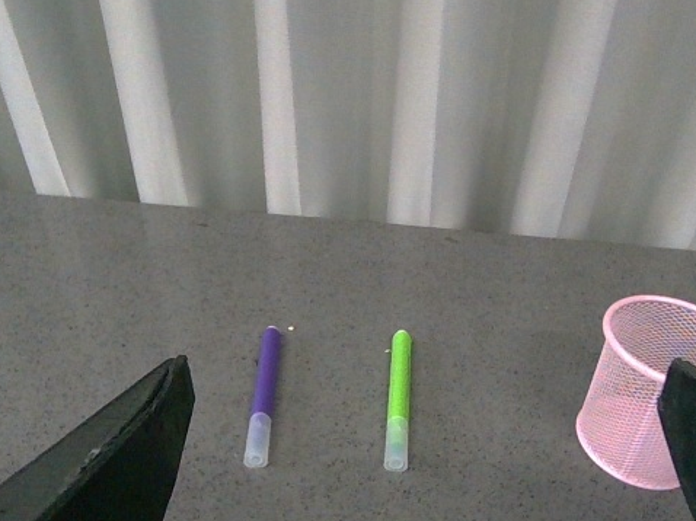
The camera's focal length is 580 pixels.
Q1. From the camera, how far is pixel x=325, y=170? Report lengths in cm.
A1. 66.7 cm

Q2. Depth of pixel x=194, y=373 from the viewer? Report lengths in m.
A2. 0.460 m

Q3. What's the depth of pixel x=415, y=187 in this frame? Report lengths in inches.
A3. 25.5 in

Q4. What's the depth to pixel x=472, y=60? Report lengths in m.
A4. 0.571 m

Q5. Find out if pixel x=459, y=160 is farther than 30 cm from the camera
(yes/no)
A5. yes

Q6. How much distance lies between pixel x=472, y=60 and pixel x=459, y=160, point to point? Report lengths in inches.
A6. 4.3 in

